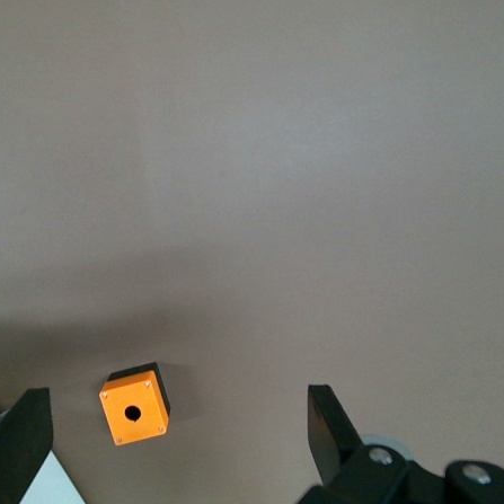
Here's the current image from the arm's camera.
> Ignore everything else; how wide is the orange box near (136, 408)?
8.3 cm
